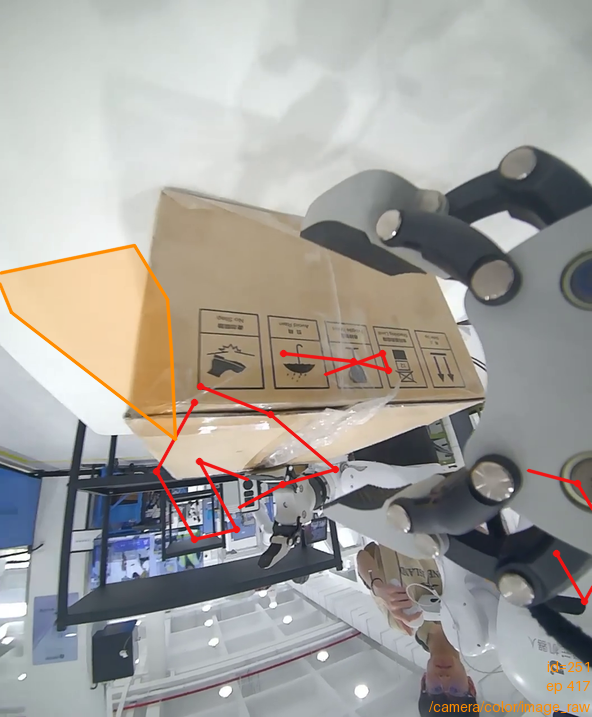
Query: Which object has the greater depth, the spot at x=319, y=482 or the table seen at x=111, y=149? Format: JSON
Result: {"value": "spot at x=319, y=482"}
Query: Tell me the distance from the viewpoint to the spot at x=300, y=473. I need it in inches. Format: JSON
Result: {"value_in": 17.8}
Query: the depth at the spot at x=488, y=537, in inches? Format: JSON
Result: {"value_in": 2.8}
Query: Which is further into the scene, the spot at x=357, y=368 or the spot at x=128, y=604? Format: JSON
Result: {"value": "spot at x=128, y=604"}
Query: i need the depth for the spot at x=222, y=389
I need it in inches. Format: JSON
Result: {"value_in": 5.4}
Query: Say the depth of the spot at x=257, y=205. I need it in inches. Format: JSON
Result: {"value_in": 8.3}
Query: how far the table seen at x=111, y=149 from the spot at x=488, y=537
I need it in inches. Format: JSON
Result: {"value_in": 10.2}
